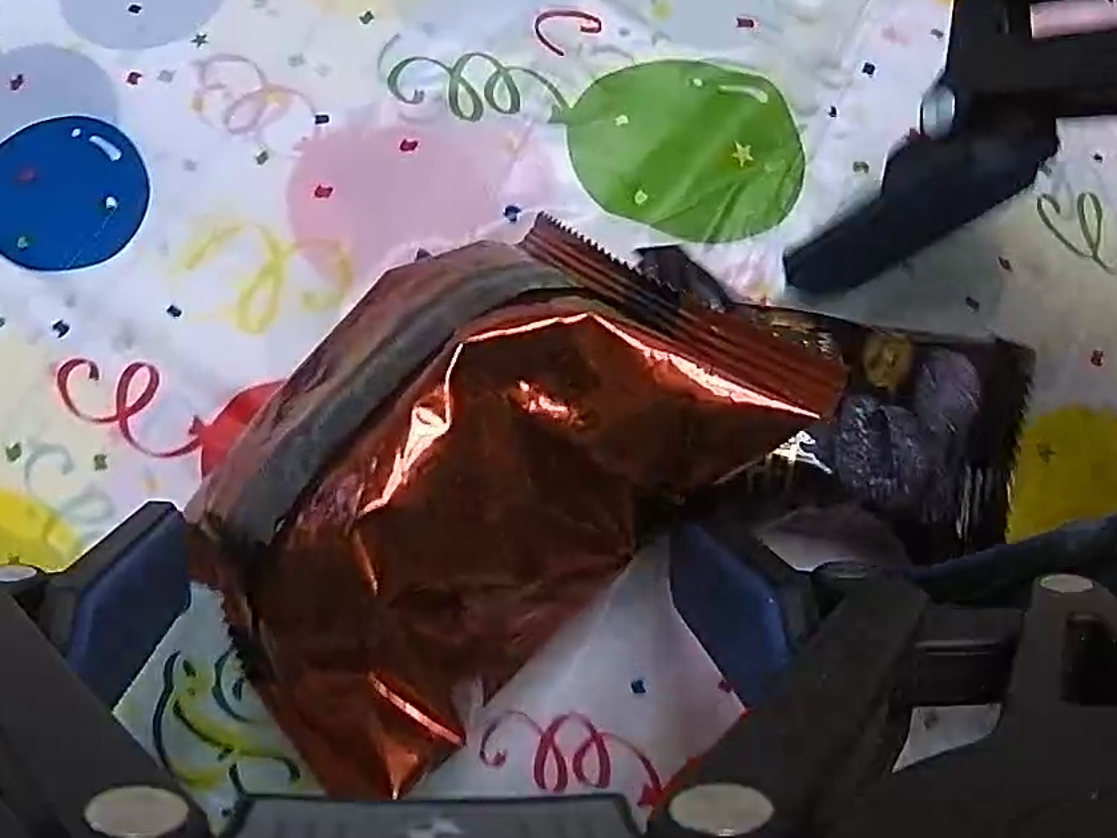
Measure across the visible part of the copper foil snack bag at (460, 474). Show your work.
Physical span ≈ 8.1 cm
Opposite edges: (250, 663), (667, 290)
Span in the image = √((667 − 250)² + (663 − 290)²) = 559 px
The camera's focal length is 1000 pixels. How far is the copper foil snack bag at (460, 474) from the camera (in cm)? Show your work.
Depth = focal length × physical span / span in the image = 1000 × 8.1 / 559 = 14.5 cm
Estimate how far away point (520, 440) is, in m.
0.133
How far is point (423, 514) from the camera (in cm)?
12.9
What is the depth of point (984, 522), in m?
0.154
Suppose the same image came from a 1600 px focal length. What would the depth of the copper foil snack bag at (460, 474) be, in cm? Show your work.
Depth = focal length × physical span / span in the image = 1600 × 8.1 / 559 = 23.2 cm
